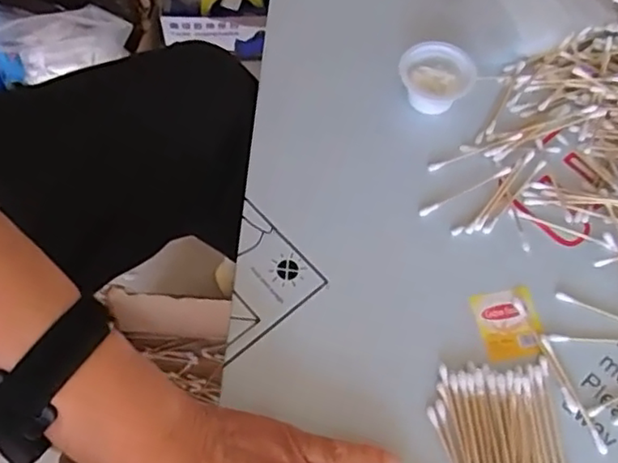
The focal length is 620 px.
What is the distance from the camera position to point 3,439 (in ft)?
1.059

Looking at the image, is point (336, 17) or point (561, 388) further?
point (336, 17)

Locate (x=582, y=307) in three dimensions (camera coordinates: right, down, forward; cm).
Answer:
(17.2, 4.8, 38.9)

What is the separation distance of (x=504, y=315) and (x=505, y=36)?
22.4 centimetres

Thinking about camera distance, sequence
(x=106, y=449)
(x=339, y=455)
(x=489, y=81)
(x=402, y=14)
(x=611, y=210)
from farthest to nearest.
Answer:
1. (x=402, y=14)
2. (x=489, y=81)
3. (x=611, y=210)
4. (x=339, y=455)
5. (x=106, y=449)

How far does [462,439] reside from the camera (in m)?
0.347

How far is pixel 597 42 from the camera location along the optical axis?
0.477 meters

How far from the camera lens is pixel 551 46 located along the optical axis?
0.468 meters

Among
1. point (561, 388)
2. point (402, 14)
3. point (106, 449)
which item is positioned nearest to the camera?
point (106, 449)

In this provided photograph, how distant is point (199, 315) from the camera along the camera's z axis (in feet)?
2.386

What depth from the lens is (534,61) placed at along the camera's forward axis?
472 millimetres

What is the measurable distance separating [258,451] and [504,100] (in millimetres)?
307

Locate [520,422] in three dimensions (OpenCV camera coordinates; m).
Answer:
(0.120, 0.109, 0.352)

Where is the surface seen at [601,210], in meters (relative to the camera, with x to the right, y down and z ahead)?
(0.197, -0.014, 0.417)

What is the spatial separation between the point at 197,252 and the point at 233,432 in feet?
1.810

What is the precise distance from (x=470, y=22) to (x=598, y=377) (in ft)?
0.936

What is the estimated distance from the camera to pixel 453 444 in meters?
0.346

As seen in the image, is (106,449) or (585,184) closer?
(106,449)

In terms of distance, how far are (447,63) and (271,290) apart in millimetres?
208

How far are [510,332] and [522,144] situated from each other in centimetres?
14.1

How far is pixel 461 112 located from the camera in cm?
47.6

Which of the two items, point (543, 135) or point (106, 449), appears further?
point (543, 135)

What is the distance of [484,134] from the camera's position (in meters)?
0.444
